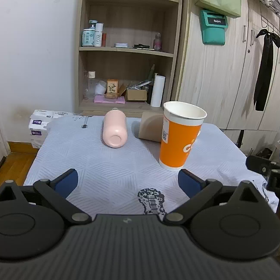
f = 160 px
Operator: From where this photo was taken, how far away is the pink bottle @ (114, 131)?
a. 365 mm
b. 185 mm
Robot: a
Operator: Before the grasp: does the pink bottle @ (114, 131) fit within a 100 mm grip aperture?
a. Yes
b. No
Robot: a
